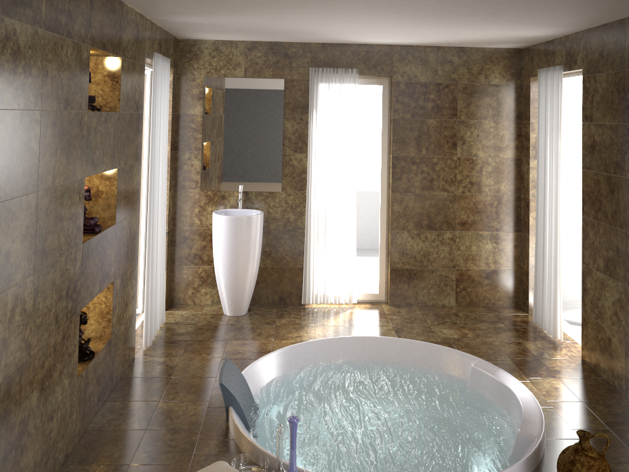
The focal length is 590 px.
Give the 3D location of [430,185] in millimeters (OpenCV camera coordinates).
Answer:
(1114, -481, 5684)

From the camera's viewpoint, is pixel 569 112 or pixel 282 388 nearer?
pixel 282 388

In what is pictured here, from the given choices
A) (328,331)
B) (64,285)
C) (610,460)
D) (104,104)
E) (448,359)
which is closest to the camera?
(64,285)

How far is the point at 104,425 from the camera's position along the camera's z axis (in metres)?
3.71

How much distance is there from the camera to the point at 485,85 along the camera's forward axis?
5509 mm

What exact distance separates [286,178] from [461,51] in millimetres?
2094

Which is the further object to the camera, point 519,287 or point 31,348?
point 519,287

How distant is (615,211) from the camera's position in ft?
13.4

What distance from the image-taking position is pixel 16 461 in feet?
9.07

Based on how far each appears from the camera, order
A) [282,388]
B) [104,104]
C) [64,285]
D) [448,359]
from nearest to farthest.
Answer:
[64,285]
[104,104]
[282,388]
[448,359]

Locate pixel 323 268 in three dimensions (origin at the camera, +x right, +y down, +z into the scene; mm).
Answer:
(87, 291, 5754)

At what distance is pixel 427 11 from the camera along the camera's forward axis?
3.63 m

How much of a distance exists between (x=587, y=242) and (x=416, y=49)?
2.29m

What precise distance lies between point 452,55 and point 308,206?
2.01 metres

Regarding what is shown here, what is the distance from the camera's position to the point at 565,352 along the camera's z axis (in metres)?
4.88

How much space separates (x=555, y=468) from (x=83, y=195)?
273cm

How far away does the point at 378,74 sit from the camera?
5.45 metres

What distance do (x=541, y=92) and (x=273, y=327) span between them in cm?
309

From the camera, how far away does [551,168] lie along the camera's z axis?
4939 millimetres

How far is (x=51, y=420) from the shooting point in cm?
312

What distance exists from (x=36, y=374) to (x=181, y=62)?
334 cm

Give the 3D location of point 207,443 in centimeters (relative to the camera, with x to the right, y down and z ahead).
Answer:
(-54, 101, 330)

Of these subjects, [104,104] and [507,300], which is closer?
[104,104]
